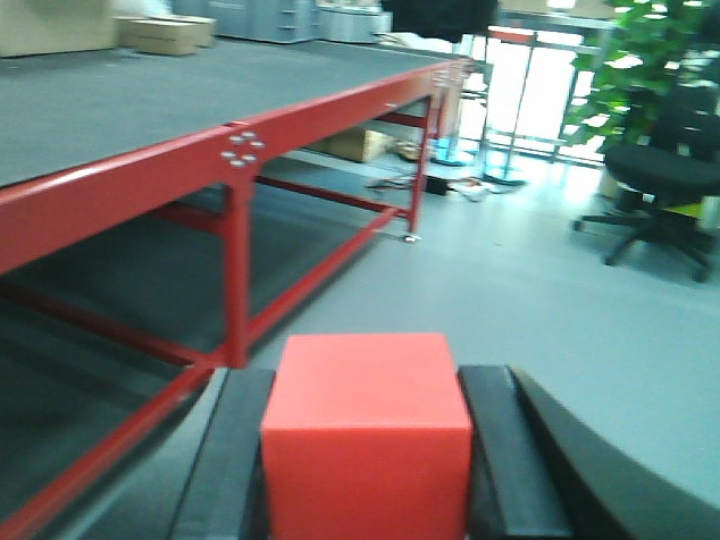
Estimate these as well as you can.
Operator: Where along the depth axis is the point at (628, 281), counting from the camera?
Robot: approximately 2.457 metres
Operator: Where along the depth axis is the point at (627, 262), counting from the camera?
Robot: approximately 2.634 metres
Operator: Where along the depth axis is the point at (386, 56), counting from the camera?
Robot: approximately 2.395 metres
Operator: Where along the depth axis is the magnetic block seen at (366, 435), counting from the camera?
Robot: approximately 0.093 metres
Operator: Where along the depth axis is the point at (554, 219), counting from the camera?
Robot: approximately 3.080 metres
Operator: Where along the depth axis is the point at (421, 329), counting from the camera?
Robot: approximately 2.005 metres
